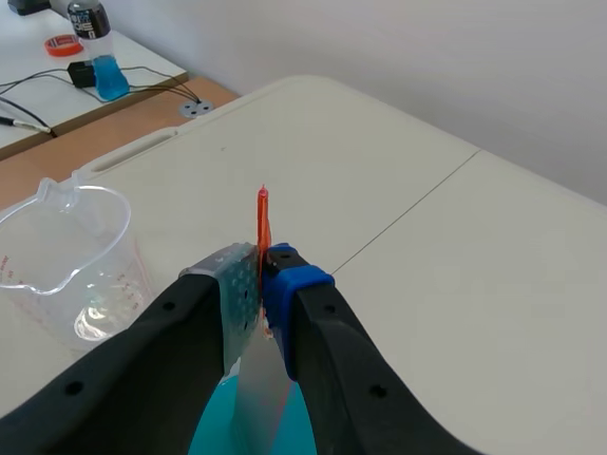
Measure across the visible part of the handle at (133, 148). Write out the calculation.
Real span ≈ 12.5 cm
Opposite edges: (80, 175), (175, 127)
Span in pixels = √((175 - 80)² + (175 - 127)²) = 106 px
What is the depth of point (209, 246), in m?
0.369
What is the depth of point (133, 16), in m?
1.088
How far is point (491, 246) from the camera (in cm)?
36.8
